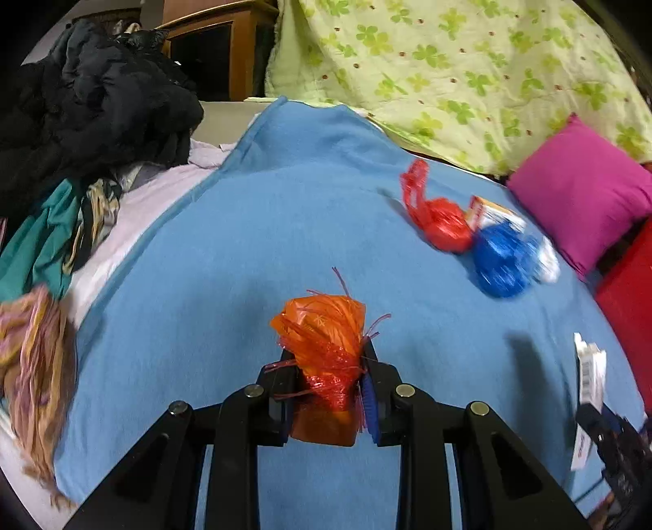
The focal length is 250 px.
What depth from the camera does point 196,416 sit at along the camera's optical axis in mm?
68

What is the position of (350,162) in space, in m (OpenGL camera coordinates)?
(0.048, 0.227, -0.442)

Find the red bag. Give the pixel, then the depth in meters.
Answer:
[436, 216], 0.276 meters

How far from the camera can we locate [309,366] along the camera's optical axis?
0.096m

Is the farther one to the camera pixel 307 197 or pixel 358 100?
pixel 358 100

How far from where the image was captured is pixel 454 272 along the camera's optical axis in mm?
265

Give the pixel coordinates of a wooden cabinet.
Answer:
(212, 53)

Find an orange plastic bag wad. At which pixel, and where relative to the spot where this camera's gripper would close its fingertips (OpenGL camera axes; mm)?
(322,342), offset (-1, 10, 32)

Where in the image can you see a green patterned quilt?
(448, 69)

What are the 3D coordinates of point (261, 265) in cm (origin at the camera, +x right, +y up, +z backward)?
(-6.3, 1.5, -24.3)

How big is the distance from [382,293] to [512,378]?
160mm

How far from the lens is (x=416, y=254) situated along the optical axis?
0.278 m

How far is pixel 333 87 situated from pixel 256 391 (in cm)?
91.9

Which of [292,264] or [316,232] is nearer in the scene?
[292,264]

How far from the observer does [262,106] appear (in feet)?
1.754

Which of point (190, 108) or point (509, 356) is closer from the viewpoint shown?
point (509, 356)

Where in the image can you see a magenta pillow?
[578,195]

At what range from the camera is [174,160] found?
408 mm

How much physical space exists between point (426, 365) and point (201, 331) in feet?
0.622

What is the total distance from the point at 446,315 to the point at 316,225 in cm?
17.8

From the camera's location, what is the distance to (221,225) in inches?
11.08

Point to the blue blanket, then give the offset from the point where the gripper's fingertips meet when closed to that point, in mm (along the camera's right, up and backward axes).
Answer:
[244, 244], offset (-87, 73, -130)

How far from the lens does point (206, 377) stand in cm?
16.4
